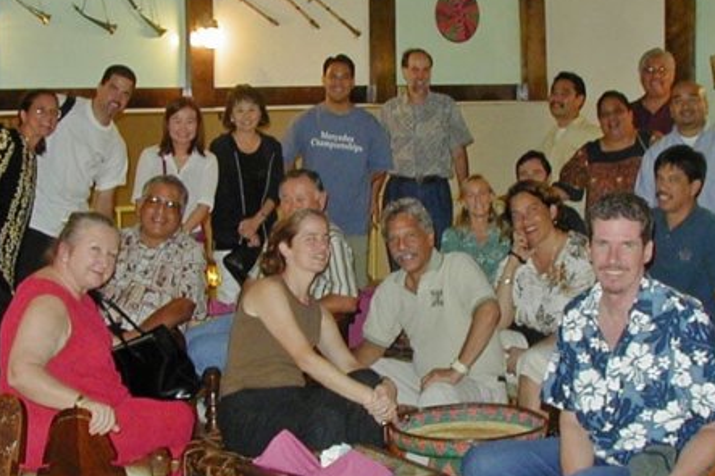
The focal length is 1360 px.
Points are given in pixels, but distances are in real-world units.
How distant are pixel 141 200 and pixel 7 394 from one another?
7.32 feet

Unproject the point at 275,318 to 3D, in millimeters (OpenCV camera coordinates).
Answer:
(-258, 253, 4255)

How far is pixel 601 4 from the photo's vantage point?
9.85 metres

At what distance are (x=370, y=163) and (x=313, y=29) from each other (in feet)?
8.67

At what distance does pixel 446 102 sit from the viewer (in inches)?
297

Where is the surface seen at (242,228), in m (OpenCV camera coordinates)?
(-0.54, -0.05, 6.47)

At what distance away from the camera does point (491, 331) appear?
4.90m

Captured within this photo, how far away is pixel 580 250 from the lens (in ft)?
16.3

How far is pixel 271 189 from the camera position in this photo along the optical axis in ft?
21.5

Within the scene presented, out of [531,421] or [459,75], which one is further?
[459,75]

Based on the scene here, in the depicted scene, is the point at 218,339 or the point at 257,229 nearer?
the point at 218,339

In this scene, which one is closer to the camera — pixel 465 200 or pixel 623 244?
pixel 623 244

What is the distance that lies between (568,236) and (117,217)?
12.6 feet

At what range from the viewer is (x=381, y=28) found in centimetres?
966

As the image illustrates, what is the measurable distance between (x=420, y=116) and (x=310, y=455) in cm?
408

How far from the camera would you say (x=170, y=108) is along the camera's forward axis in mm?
6290

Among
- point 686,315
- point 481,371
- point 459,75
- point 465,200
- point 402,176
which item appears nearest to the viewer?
point 686,315

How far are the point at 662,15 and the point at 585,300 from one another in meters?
6.21

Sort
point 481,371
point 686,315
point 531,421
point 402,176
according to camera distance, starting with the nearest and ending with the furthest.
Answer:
point 686,315, point 531,421, point 481,371, point 402,176

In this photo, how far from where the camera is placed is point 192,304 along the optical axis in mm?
5398

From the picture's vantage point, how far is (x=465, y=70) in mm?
10122

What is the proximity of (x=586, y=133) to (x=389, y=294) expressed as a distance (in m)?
2.79

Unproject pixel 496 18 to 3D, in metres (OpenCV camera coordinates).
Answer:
(1.04, -1.65, 10.23)
